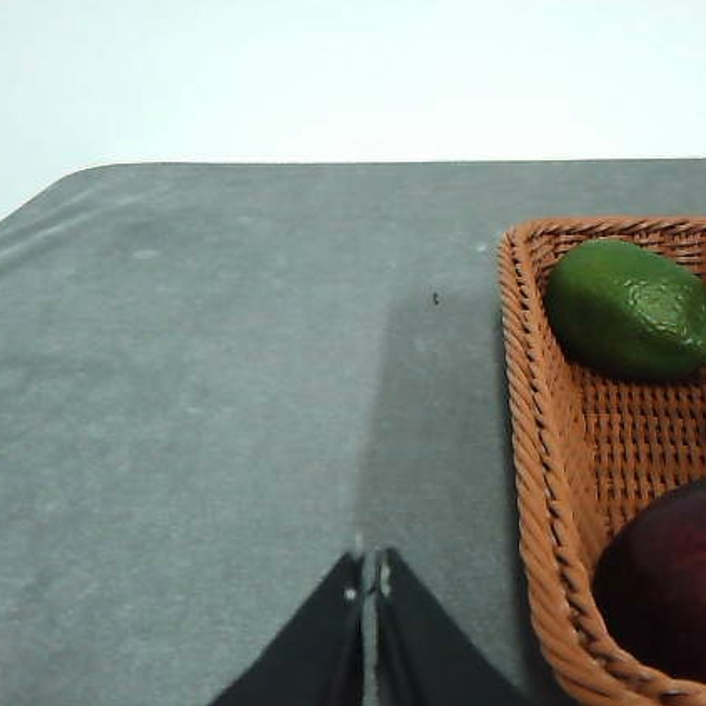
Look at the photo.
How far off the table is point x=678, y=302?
5.6 cm.
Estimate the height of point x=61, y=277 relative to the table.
0.0 cm.
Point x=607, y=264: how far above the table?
6.5 cm.
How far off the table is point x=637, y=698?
6.2 cm.
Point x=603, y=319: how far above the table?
4.6 cm.
